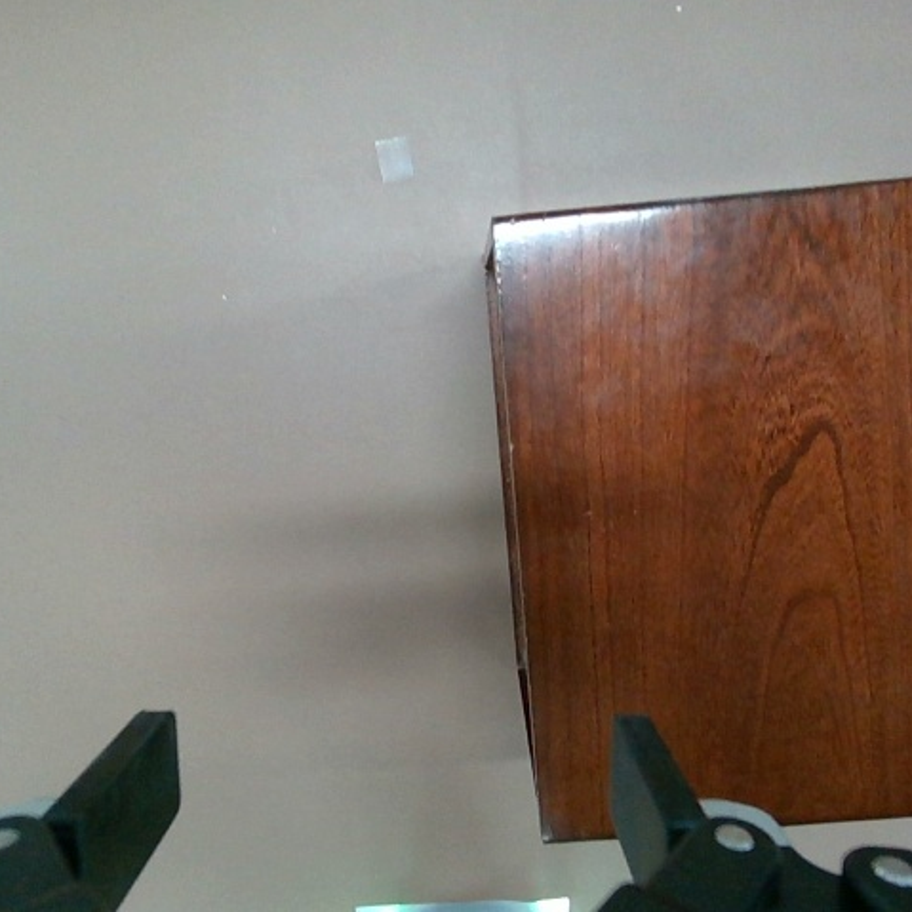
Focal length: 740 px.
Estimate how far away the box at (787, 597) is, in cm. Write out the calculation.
Real span ≈ 34.0 cm
Opposite edges: (754, 195), (807, 823)
Span in pixels = √((807 − 754)² + (823 − 195)²) = 630 px
Depth = focal length × real span ÷ span in pixels = 740 × 34.0 ÷ 630 = 39.9 cm
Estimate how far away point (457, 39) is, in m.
0.528
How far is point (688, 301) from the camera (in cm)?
35.9
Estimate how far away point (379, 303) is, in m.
0.563
